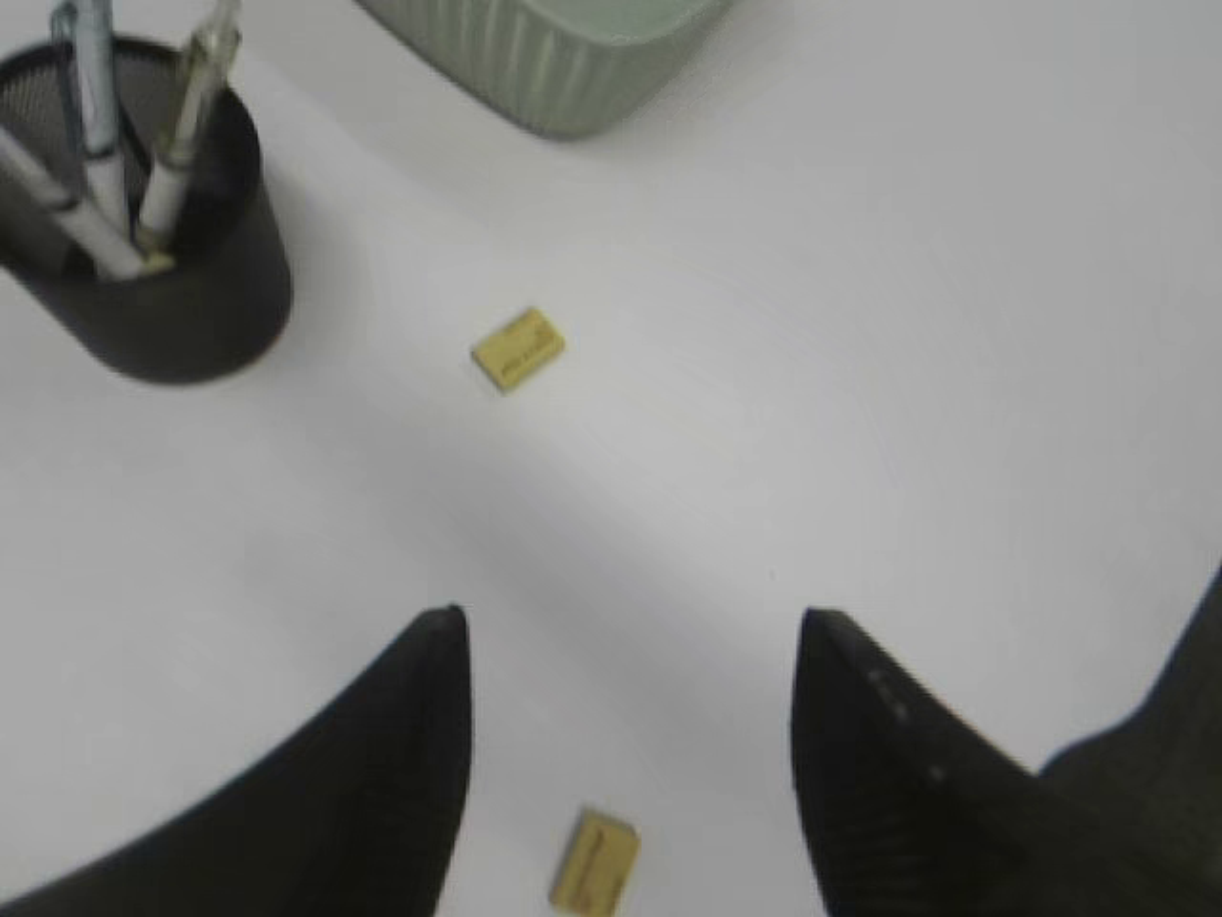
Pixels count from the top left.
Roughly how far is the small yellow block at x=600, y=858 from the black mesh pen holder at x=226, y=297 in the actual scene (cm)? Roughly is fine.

Approx. 23 cm.

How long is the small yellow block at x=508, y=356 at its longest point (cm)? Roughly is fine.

Approx. 3 cm.

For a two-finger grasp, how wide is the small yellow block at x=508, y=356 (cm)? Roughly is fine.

Approx. 2 cm.

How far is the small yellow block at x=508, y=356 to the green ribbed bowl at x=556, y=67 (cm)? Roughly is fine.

Approx. 11 cm.

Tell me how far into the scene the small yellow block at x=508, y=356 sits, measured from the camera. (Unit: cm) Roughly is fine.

Approx. 37 cm.

